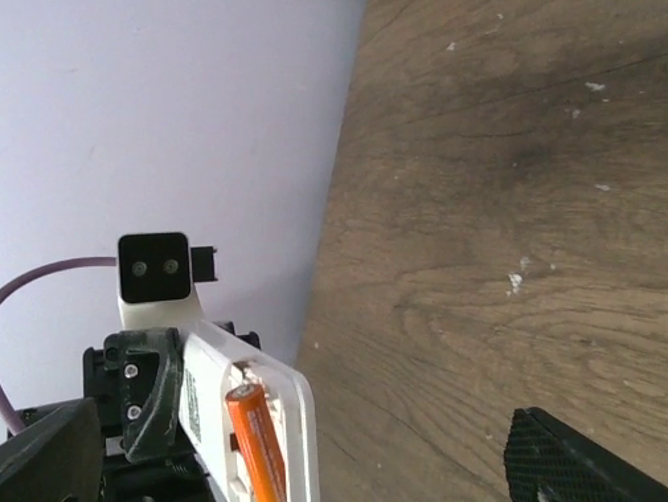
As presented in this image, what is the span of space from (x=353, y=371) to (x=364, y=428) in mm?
62

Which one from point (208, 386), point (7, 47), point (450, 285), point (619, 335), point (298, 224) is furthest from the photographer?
point (298, 224)

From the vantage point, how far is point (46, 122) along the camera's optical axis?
59.2cm

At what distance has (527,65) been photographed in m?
0.41

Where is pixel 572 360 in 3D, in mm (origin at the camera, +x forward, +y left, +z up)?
(328, -148, -68)

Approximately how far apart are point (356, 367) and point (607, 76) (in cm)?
35.4

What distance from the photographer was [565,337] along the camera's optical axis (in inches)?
13.16

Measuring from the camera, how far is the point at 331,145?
0.76m

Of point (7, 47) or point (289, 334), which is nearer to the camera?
point (7, 47)

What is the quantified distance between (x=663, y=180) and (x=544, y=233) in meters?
0.08

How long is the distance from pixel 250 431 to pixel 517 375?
0.28 meters

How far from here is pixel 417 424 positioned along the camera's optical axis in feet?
1.47

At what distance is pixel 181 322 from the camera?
0.994 ft

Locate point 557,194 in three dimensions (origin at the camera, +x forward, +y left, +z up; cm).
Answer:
(36.0, -15.2, 3.9)

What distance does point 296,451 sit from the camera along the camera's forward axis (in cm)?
12.3

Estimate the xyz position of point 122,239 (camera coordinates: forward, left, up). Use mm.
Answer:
(292, 123, 7)

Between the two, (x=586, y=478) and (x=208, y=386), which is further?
(x=208, y=386)

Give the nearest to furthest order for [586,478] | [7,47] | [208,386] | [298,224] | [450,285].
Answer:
1. [586,478]
2. [208,386]
3. [450,285]
4. [7,47]
5. [298,224]

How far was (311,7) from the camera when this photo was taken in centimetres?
72.1

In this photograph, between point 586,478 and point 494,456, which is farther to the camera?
point 494,456

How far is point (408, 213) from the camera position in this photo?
0.52 m

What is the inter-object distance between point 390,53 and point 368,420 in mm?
410

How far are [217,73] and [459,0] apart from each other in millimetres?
324
